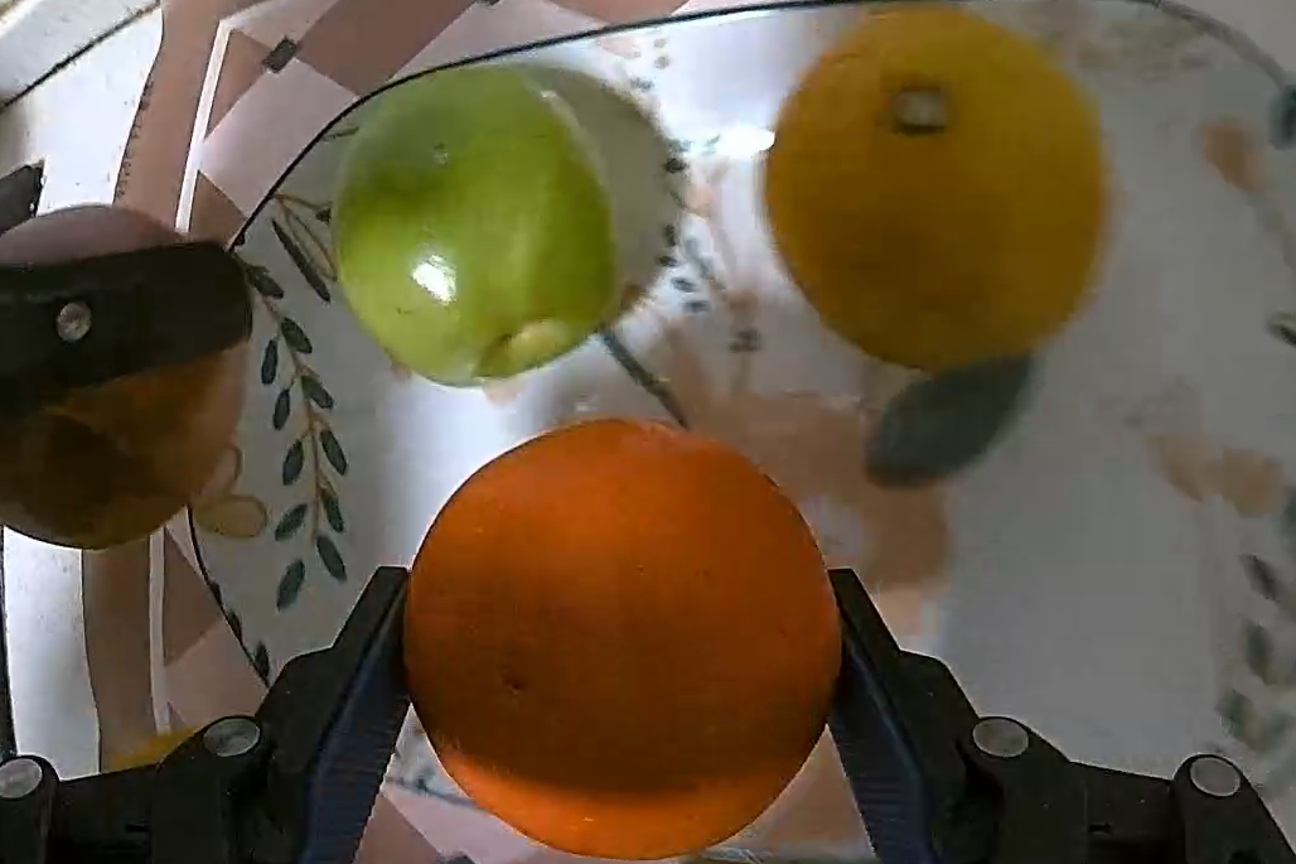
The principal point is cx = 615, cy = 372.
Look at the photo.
(1) Compute the position of the green apple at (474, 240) relative to the camera in cm. Axis convention: x forward, y right, z down.
Solution: 12.2, -2.2, -2.3
